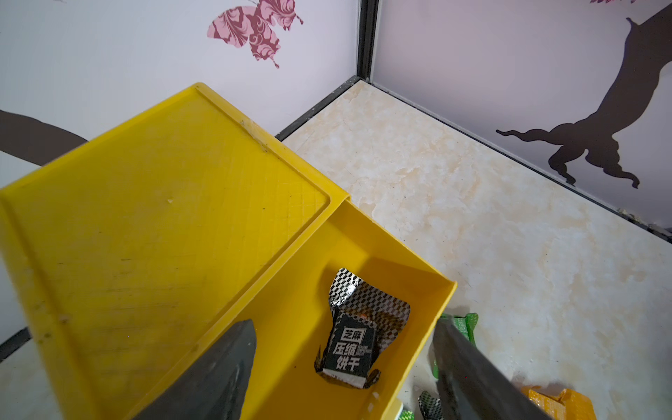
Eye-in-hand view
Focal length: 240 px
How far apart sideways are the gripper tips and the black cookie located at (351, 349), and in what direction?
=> right by 9 mm
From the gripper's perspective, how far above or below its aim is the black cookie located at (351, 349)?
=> down by 84 mm
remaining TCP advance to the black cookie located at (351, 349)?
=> 47 mm
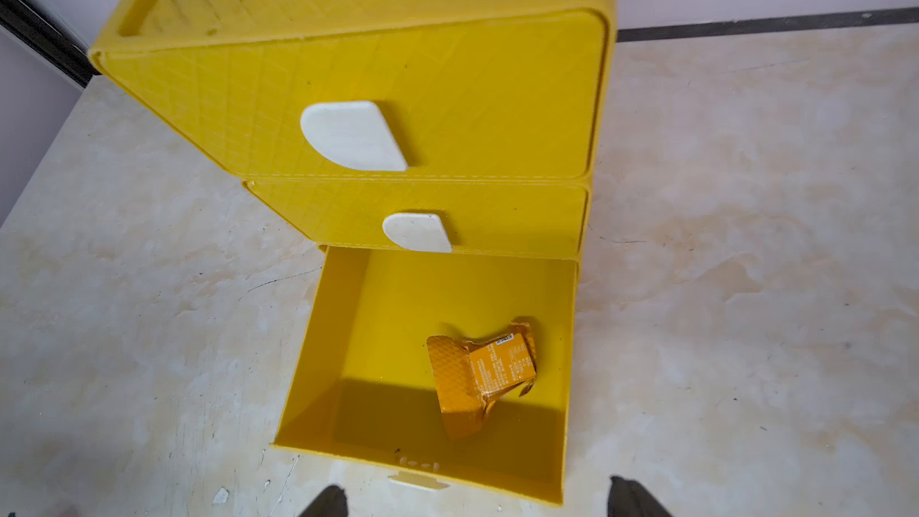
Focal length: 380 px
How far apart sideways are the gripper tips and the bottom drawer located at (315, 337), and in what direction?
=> left by 124 mm
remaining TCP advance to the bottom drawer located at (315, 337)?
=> 172 mm
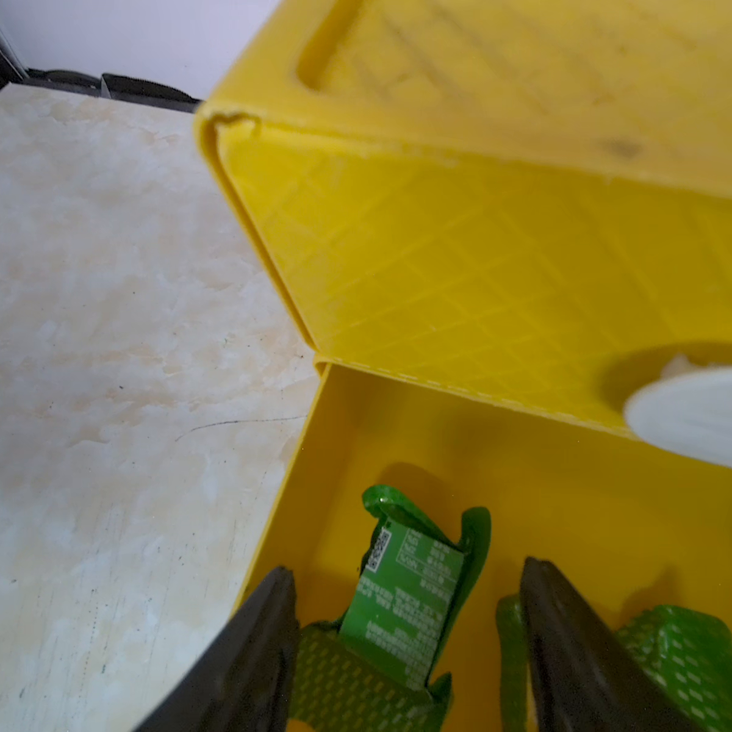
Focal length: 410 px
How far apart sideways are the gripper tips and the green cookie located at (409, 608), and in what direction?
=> left by 1 mm
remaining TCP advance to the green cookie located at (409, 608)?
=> 26 mm
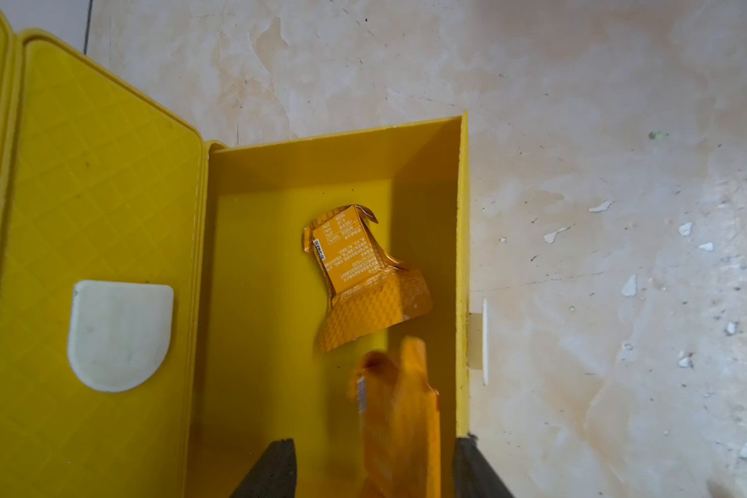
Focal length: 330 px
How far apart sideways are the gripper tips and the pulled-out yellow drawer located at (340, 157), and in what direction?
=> left by 14 mm
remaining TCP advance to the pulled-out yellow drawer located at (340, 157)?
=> 133 mm
